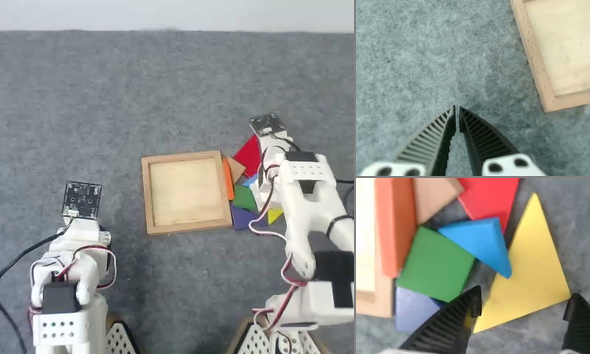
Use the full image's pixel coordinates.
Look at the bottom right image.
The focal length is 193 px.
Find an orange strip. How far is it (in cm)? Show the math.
Location: (392, 215)
Opposite edges: (376, 220), (416, 216)
Span in pixels = sqrt((416 - 376)^2 + (220 - 216)^2) = 40 px
Real span ≈ 2.0 cm
Depth = focal length * real span / span in pixels = 193 * 2.0 / 40 = 9.7 cm
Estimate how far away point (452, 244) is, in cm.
10.9
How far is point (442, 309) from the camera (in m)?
0.099
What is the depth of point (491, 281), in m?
0.127
